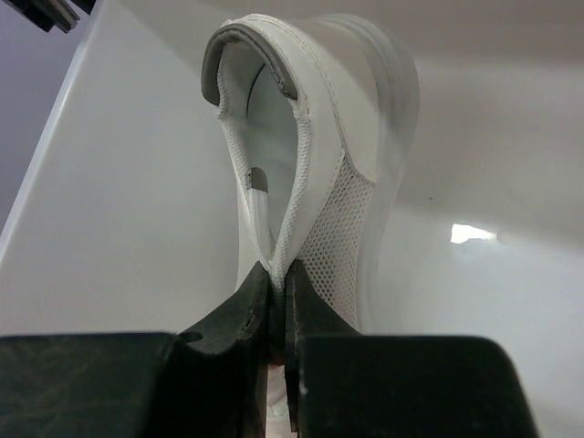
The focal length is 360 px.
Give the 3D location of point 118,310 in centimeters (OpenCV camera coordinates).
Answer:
(-8.2, 4.2, 16.8)

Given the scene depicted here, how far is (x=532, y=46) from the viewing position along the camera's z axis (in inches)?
8.27

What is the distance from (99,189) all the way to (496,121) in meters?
0.219

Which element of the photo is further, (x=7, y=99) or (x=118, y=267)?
(x=7, y=99)

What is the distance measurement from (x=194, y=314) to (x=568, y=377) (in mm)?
199

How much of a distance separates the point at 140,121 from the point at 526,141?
0.678ft

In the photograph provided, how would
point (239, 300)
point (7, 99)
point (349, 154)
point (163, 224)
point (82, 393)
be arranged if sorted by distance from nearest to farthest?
1. point (82, 393)
2. point (239, 300)
3. point (349, 154)
4. point (163, 224)
5. point (7, 99)

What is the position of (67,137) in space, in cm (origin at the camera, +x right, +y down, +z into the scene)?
(-8.7, -3.2, 13.6)

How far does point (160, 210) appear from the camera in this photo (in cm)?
17.3

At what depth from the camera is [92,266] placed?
0.154 m

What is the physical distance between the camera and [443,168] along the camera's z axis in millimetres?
225

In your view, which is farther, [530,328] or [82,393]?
[530,328]

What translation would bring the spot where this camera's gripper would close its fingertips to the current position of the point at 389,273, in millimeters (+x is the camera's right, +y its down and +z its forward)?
(66, 14, 81)

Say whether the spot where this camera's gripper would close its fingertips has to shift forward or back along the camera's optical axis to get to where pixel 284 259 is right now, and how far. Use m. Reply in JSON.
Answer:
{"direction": "back", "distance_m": 0.026}

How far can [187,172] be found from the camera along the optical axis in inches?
7.06

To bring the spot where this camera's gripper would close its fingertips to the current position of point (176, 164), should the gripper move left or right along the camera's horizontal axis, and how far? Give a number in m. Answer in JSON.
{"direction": "left", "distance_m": 0.051}

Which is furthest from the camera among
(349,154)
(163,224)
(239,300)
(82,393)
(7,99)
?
(7,99)

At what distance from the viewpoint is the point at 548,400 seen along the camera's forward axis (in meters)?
0.183

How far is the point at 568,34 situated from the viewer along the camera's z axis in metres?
0.201

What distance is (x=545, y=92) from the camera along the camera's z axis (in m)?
0.205

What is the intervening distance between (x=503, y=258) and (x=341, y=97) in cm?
14.3

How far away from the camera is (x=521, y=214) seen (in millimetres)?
201

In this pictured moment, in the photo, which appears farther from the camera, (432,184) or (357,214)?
(432,184)

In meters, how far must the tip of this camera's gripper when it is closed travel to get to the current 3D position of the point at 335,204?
0.036

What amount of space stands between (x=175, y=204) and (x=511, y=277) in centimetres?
18.5

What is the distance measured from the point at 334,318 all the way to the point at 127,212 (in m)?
0.115

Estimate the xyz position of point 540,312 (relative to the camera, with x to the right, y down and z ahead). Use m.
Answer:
(0.132, 0.048, 0.190)
